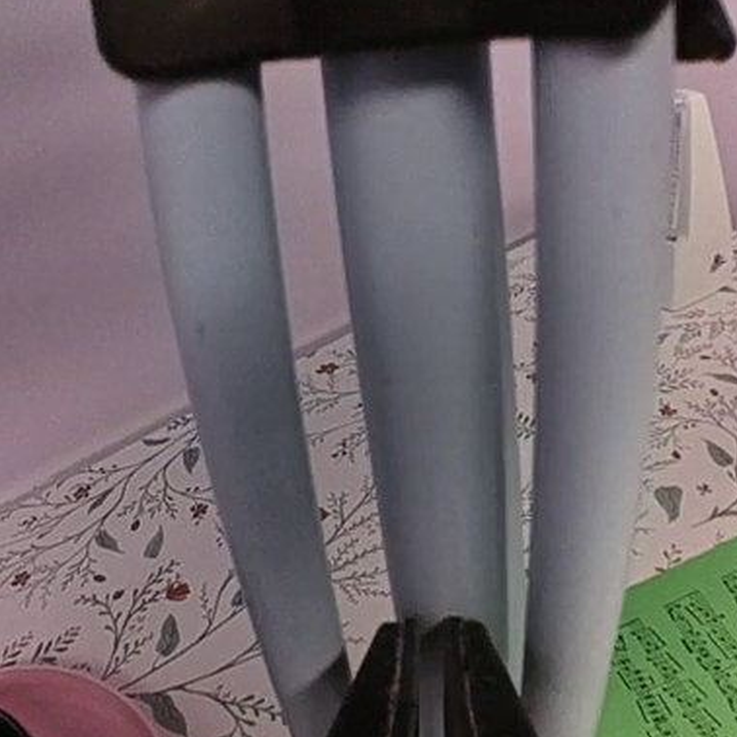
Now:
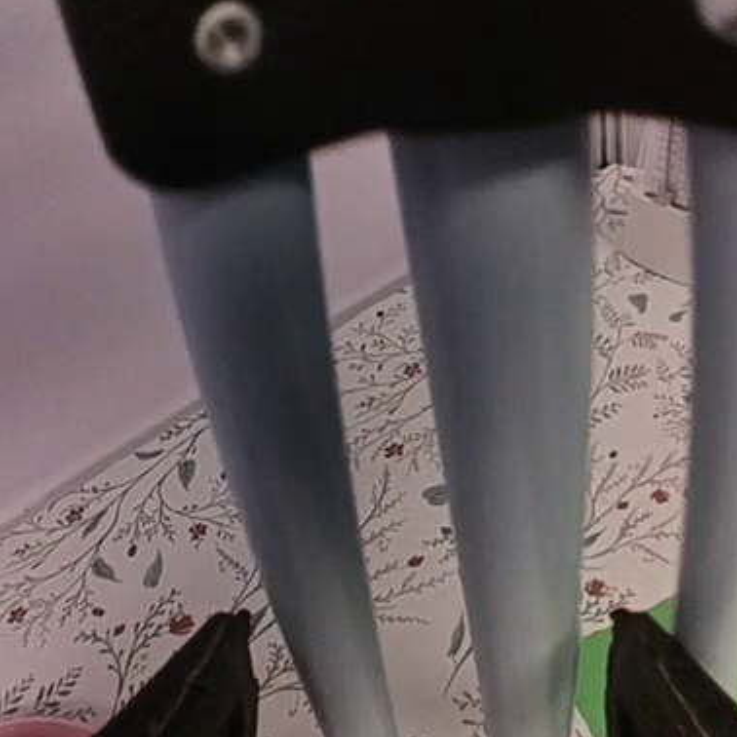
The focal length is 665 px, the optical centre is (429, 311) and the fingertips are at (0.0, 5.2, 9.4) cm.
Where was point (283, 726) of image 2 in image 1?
[266, 683]
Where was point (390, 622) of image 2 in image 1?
[373, 596]
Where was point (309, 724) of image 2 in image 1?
[264, 669]
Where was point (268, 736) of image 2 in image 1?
[251, 692]
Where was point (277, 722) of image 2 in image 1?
[258, 678]
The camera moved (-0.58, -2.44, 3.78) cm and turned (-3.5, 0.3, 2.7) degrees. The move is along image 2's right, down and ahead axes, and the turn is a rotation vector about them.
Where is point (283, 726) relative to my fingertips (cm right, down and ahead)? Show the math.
Same point in image 1: (266, 683)
Lens distortion: too large to triangulate
Depth by eye ≈ 28.5 cm
Right of the camera ≈ -7.3 cm
Down from the camera ≈ 20.9 cm
Offset = (right, down, depth) - fingertips = (-7.3, 20.9, 28.5) - (0.0, 5.2, 9.4) = (-7.3, 15.7, 19.1) cm
If I closed now, would that point be between the fingertips? no
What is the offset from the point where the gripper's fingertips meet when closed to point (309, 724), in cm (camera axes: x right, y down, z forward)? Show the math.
Same point in image 1: (264, 669)
Lens distortion: too large to triangulate
Depth by eye ≈ 28.5 cm
Right of the camera ≈ -6.0 cm
Down from the camera ≈ 20.6 cm
Offset = (right, down, depth) - fingertips = (-6.0, 20.6, 28.5) - (0.0, 5.2, 9.4) = (-6.0, 15.4, 19.1) cm
If I closed now, would that point be between the fingertips? no
